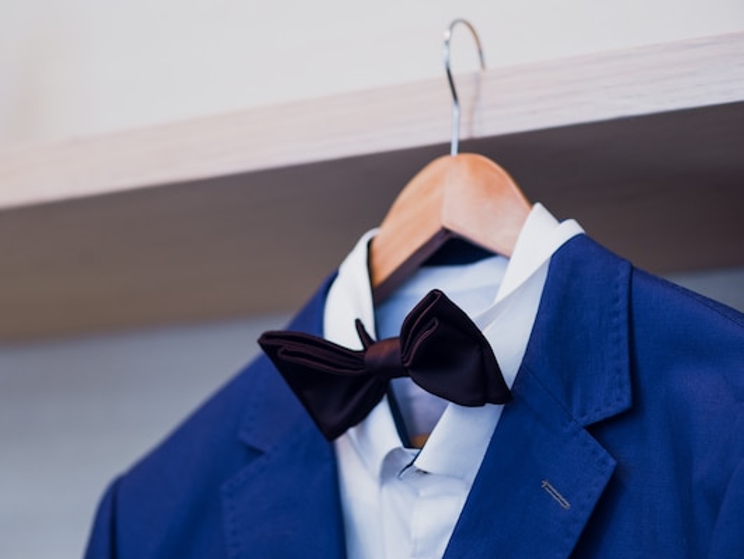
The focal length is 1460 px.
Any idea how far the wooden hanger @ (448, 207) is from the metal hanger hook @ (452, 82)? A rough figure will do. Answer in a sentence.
The distance is about 7 cm.
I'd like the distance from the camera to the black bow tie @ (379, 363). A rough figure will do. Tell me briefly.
Close to 75 cm.
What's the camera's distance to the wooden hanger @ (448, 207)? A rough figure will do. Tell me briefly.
Roughly 76 cm.
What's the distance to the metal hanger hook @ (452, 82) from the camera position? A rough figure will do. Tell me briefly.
Close to 74 cm.
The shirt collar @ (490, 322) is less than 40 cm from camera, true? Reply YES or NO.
NO
